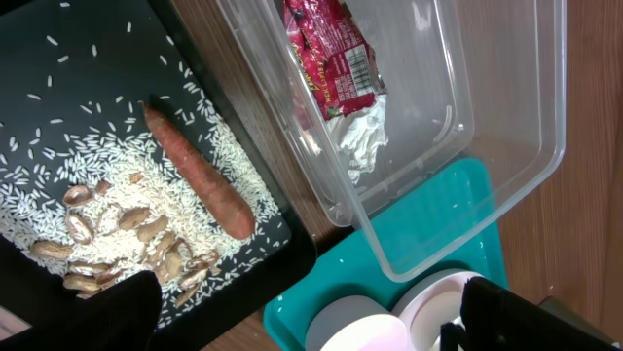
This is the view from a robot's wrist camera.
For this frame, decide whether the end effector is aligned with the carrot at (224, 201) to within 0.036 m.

No.

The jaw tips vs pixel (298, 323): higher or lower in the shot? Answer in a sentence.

In the shot, the jaw tips appear higher than pixel (298, 323).

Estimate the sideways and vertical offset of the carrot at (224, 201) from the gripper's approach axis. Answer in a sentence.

Aligning the claw with the carrot at (224, 201) in gripper coordinates takes 0.068 m left and 0.052 m down.

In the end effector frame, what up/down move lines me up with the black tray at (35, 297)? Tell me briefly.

Just 0.106 m down.

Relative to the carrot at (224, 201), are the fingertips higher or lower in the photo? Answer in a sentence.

In the photo, the fingertips appear lower than the carrot at (224, 201).

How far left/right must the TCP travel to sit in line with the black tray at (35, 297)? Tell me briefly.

Roughly 0.200 m left for the black tray at (35, 297).

